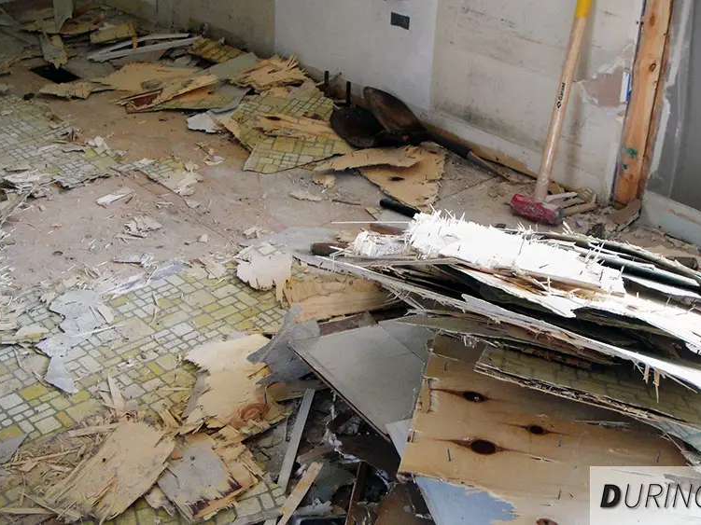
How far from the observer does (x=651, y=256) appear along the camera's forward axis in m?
3.29

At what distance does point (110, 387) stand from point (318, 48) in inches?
159

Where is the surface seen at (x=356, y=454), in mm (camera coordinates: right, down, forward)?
(23, 772, 3328)

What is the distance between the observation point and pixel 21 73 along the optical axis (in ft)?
24.5

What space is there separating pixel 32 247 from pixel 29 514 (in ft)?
7.06

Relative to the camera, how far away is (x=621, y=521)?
2.70 meters

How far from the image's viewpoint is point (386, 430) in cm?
315

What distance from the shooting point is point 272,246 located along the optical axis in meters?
5.13

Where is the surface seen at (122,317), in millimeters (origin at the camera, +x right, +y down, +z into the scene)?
(-1227, 297, 4478)

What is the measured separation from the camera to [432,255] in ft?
9.89

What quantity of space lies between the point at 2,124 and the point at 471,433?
5084 millimetres

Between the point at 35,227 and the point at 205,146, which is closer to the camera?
the point at 35,227

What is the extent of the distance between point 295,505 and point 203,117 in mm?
4165

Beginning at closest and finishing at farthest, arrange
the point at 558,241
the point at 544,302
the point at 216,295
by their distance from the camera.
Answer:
1. the point at 544,302
2. the point at 558,241
3. the point at 216,295

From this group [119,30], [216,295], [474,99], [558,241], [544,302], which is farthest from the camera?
[119,30]

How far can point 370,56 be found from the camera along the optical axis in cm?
666

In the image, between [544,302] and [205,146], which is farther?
[205,146]

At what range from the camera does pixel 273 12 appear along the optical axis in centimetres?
737

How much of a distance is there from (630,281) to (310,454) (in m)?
1.49

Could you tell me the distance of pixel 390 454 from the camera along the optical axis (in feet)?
10.9

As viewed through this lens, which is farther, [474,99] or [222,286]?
[474,99]

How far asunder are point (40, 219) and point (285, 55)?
118 inches

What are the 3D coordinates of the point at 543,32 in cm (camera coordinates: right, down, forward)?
(127, -151, 543)
